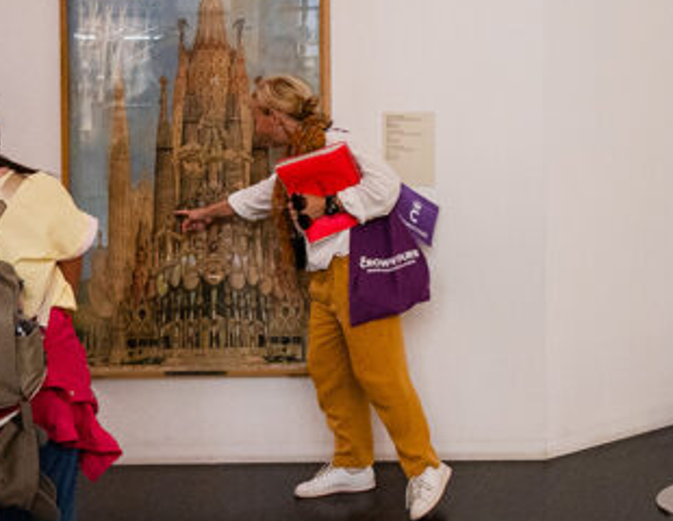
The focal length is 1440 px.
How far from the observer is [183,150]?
5.95 m

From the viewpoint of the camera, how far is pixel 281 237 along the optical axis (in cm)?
599

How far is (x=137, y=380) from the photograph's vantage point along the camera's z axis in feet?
20.0

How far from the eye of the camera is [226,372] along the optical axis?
6061mm

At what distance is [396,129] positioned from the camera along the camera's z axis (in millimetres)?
5982

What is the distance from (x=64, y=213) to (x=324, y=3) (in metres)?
2.60

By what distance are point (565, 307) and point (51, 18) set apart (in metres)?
2.49

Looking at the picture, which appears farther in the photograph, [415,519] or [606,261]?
[606,261]

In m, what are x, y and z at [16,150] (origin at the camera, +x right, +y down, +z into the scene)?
(-1.33, -0.46, 5.98)

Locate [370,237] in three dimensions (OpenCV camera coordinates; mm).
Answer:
(126, -87, 5360)

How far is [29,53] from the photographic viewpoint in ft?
19.5

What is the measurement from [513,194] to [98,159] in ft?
5.69

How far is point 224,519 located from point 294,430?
0.76 metres

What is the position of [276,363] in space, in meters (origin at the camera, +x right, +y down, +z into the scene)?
(-0.25, 0.43, 6.05)

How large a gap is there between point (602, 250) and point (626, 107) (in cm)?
65

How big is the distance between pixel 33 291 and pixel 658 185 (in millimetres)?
3762

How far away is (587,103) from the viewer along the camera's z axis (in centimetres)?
615

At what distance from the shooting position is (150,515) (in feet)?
18.1

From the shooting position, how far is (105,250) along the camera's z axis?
600 centimetres
